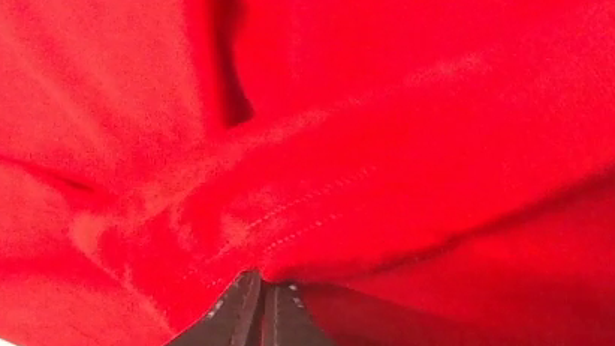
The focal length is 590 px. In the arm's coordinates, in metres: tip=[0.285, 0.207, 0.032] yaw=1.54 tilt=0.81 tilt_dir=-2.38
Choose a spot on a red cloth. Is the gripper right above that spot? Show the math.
Red cloth: pixel (449, 95)
Going straight down, the gripper lands at: (275, 286)
Offset right in the picture ≈ 0.041 m
Offset up in the picture ≈ 0.052 m
Picture right, in the arm's axes = (cos(yaw), sin(yaw)) = (cos(1.54), sin(1.54)) = (0.031, 1.000)
Picture up, in the arm's axes = (-sin(yaw), cos(yaw)) = (-1.000, 0.031)
Move = offset right · picture right + offset up · picture up = 0.041 · (0.031, 1.000) + 0.052 · (-1.000, 0.031) = (-0.051, 0.043) m
Target = tip + move = (0.285, 0.207) + (-0.051, 0.043) = (0.234, 0.250) m
Distance to move = √((-0.051)² + 0.043²) = 0.067 m
Lined up (within 0.02 m)? 0.067 ≥ 0.02, so no
